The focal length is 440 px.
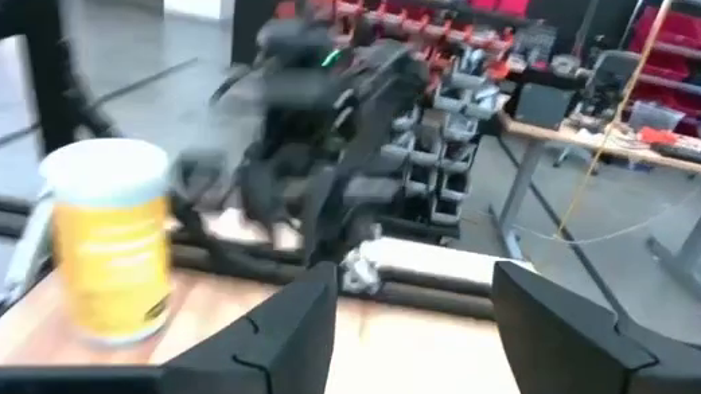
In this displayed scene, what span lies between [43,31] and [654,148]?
2464 mm

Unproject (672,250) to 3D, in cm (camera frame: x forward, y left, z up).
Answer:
(270.6, -210.8, -35.3)

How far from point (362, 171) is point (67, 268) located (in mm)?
326

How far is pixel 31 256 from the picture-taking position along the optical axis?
0.56 metres

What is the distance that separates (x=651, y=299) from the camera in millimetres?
2247

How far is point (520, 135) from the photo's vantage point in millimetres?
2030

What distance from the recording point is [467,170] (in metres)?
2.23

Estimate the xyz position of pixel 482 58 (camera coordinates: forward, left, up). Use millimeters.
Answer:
(1981, -612, 641)

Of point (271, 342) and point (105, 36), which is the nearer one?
point (271, 342)

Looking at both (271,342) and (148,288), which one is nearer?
(271,342)

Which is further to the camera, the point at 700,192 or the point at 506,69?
the point at 700,192

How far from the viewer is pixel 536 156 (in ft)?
8.01

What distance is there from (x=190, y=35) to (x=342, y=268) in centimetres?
524.7

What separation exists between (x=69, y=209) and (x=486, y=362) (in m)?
0.52

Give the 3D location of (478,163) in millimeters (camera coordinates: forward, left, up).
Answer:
(3569, -1069, 280)

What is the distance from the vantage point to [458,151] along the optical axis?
218.5cm

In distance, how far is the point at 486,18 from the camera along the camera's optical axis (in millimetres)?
1920

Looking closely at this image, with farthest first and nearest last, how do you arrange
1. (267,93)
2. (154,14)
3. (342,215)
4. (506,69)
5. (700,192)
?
1. (154,14)
2. (700,192)
3. (506,69)
4. (342,215)
5. (267,93)

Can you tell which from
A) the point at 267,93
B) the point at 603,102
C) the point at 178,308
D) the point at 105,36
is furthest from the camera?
the point at 105,36

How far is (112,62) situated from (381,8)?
10.369 feet

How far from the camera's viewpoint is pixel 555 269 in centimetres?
235.7

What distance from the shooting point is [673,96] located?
3991mm

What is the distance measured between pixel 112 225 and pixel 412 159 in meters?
1.89
